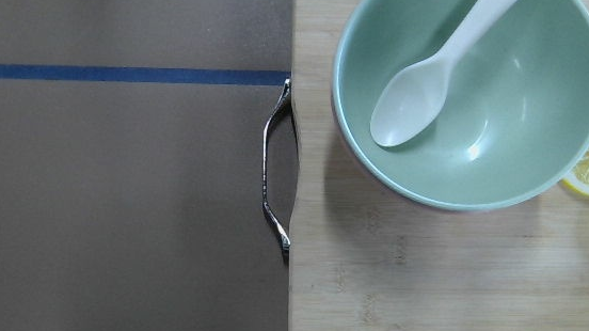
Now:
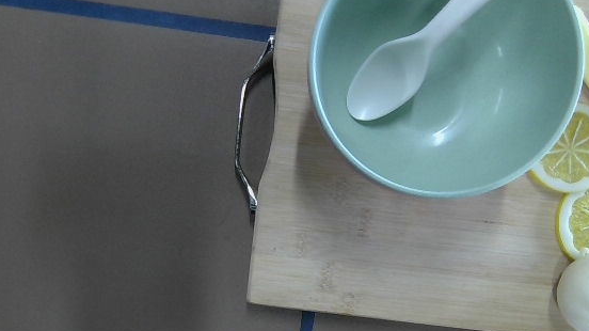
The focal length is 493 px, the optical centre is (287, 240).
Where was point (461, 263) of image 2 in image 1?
[506, 281]
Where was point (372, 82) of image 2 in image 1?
[394, 109]
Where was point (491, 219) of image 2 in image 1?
[530, 233]
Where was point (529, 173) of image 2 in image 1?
[562, 182]
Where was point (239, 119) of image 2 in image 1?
[263, 161]
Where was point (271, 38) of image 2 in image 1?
[287, 81]
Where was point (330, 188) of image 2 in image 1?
[361, 219]
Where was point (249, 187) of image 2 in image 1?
[279, 227]
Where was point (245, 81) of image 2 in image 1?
[266, 124]
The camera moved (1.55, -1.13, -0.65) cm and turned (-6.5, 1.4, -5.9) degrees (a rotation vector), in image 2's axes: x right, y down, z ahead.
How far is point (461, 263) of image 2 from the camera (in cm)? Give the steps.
Match in image 1: (506, 281)
Lens distortion: small
Corrected for the turn = (506, 281) rotated by (6.5, -1.4, 5.9) degrees = (488, 246)
Parallax in x = 488 - 461 = 27 px
Pixels from centre = 488 - 287 = 201 px
Depth = (focal length * move right - pixels from centre * move ahead) / parallax = (493 * 1.55 - 201 * (-0.65)) / 27 = (764.15 - (-130.65)) / 27 = 894.8 / 27 = 33.1 cm
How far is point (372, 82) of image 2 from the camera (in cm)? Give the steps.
Match in image 1: (394, 109)
Lens distortion: small
Corrected for the turn = (394, 109) rotated by (6.5, -1.4, 5.9) degrees = (401, 60)
Parallax in x = 401 - 372 = 29 px
Pixels from centre = 401 - 287 = 114 px
Depth = (focal length * move right - pixels from centre * move ahead) / parallax = (493 * 1.55 - 114 * (-0.65)) / 29 = (764.15 - (-74.1)) / 29 = 838.25 / 29 = 28.9 cm
